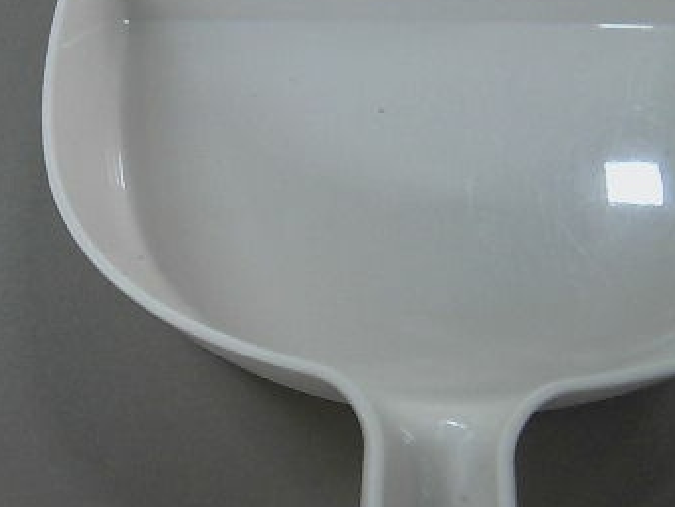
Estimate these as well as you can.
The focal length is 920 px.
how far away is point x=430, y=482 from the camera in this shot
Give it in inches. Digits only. 8.3
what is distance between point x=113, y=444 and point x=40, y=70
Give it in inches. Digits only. 5.2
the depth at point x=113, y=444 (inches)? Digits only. 10.3
